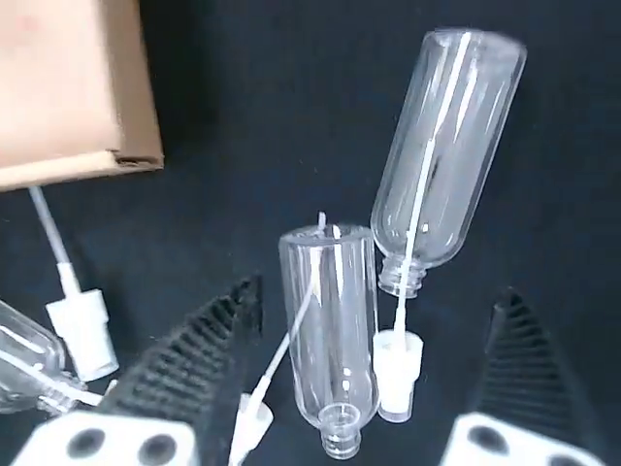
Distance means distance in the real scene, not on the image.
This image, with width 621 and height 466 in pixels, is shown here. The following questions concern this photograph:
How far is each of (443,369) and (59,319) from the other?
19.5 cm

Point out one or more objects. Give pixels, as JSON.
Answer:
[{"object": "bare bottle", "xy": [330, 321]}]

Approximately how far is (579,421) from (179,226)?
0.608 feet

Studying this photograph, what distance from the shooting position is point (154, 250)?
0.736 ft

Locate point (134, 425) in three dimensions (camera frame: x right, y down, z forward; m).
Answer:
(-0.030, 0.035, 0.077)

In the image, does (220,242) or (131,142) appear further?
(220,242)

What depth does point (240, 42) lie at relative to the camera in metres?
0.208

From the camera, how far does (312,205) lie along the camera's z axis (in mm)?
216

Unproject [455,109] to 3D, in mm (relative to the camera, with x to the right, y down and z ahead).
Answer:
(60, -48, 178)

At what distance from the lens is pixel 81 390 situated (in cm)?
23.2

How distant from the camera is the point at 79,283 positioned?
229mm

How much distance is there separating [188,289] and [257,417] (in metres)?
0.077

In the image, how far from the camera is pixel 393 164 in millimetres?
197

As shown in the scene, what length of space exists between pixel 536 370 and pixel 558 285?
14.9 centimetres

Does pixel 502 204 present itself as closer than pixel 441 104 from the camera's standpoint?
No

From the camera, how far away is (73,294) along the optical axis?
0.721ft

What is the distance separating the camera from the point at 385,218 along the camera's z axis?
194mm
